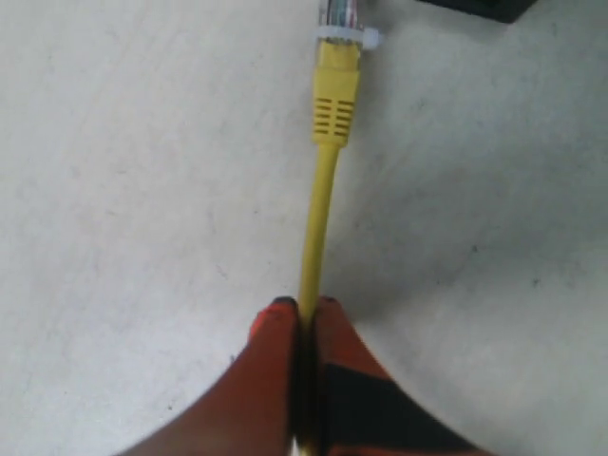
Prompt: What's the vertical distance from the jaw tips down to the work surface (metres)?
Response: 0.017

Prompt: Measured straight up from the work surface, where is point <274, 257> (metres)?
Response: 0.000

